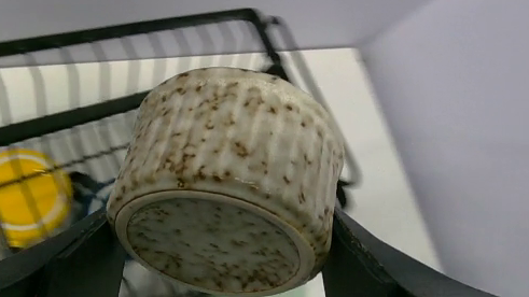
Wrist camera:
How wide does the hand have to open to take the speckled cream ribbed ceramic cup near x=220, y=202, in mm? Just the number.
58
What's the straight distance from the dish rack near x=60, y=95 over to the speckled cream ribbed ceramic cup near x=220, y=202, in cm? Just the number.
48.2
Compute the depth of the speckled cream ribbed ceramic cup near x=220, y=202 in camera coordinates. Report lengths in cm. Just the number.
10.2
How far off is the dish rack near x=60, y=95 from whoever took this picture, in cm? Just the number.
52.1
